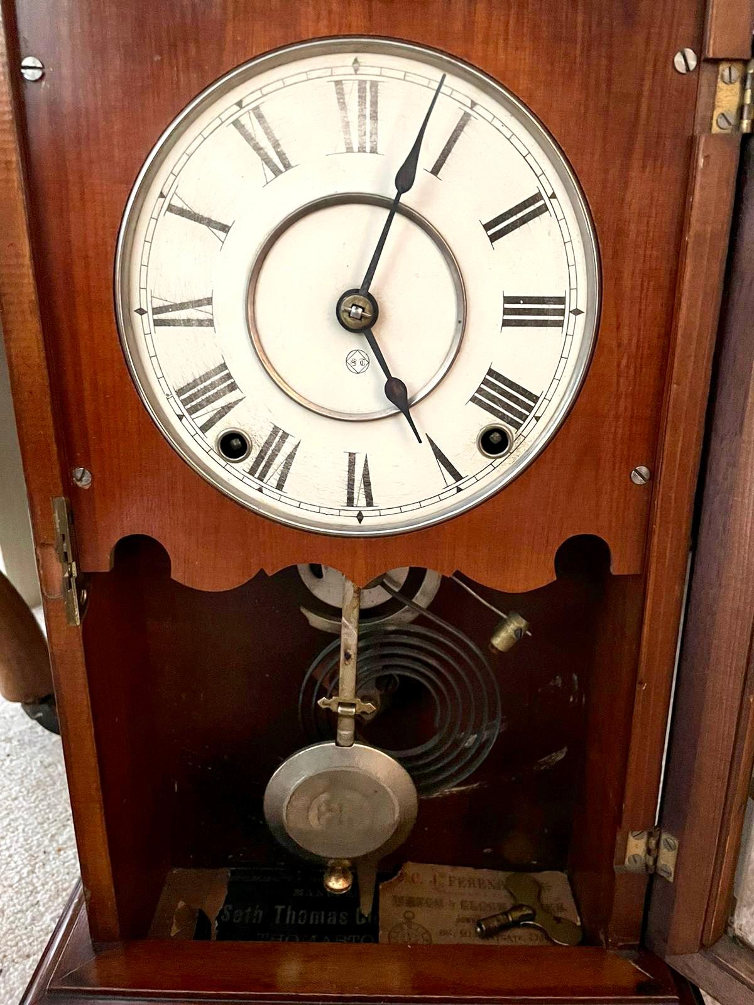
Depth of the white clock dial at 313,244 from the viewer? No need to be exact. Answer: Roughly 34 centimeters.
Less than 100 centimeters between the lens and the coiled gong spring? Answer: yes
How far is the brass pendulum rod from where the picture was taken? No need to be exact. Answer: Around 39 centimeters.
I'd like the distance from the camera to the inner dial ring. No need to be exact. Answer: Close to 34 centimeters.
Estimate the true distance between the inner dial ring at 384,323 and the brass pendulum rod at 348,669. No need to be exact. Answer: The distance is about 12 centimeters.
